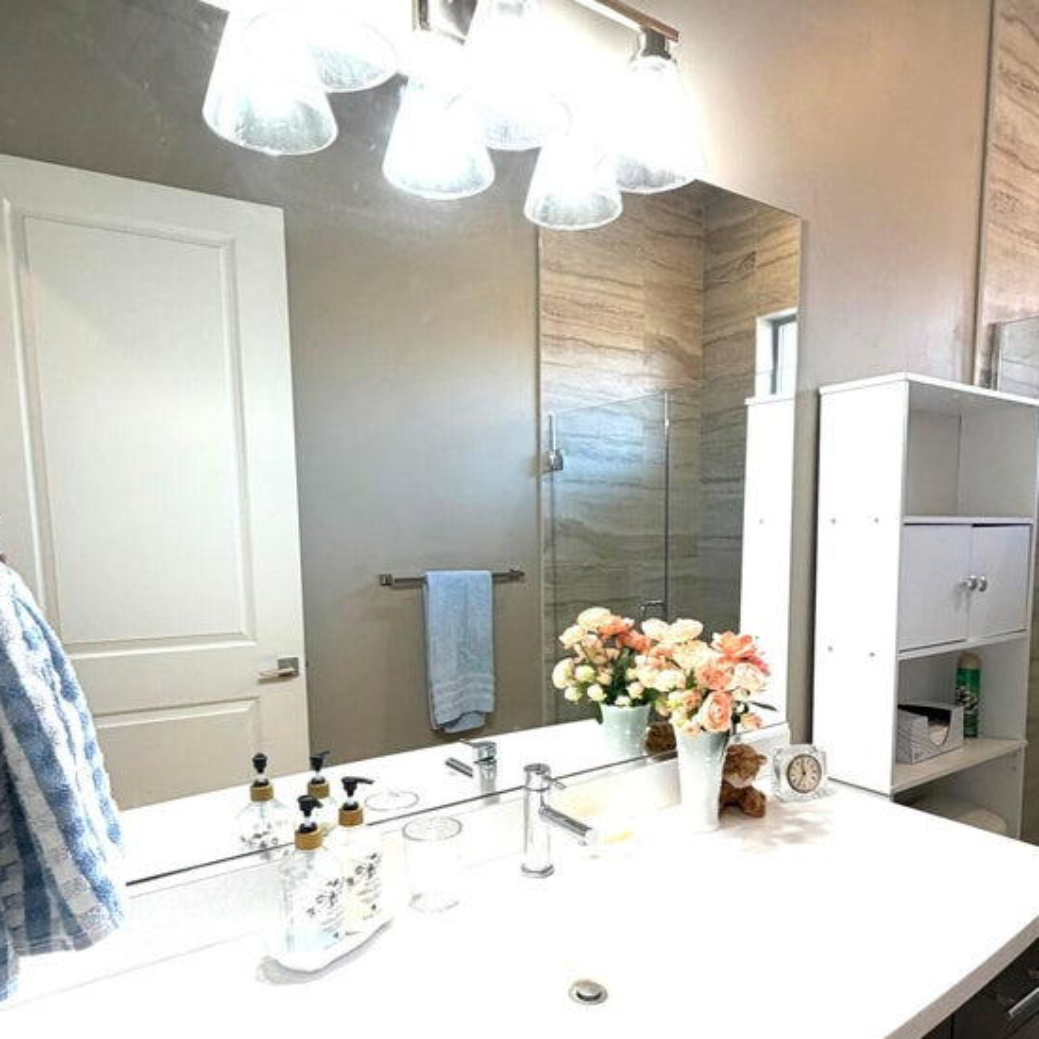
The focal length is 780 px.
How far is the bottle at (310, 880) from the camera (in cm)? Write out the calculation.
Edge pixels: (313, 799), (304, 968)
True span ~ 20.9 cm
Span in pixels = sqrt((313 - 304)**2 + (968 - 799)**2) = 169 px
Depth = focal length * true span / span in pixels = 780 * 20.9 / 169 = 96.5 cm
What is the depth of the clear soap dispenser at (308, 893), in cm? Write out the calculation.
Edge pixels: (310, 795), (294, 972)
True span ~ 21.8 cm
Span in pixels = sqrt((310 - 294)**2 + (972 - 795)**2) = 178 px
Depth = focal length * true span / span in pixels = 780 * 21.8 / 178 = 95.5 cm
